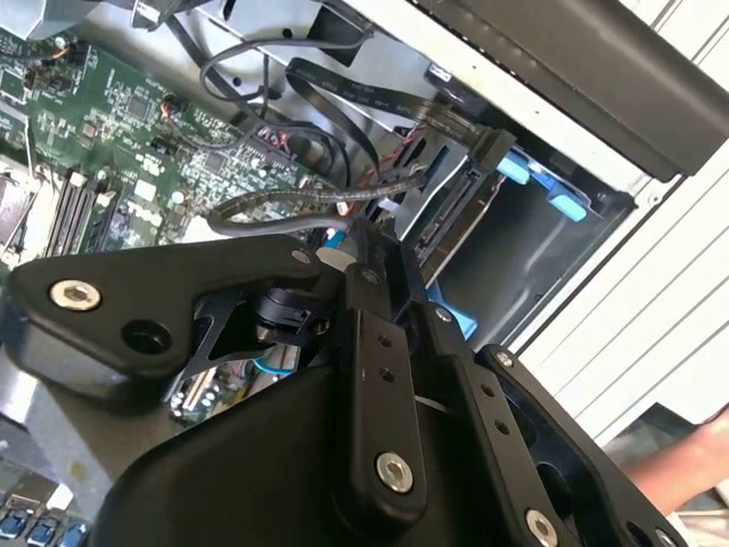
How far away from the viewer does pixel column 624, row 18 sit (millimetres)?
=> 151 millimetres
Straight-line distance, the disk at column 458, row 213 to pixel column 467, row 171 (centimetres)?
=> 1.9 centimetres
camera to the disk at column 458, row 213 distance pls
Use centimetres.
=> 19.9 centimetres
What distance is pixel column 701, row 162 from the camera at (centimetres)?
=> 16.6 centimetres
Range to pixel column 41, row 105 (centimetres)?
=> 30.3 centimetres
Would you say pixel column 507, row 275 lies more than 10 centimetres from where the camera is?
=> yes
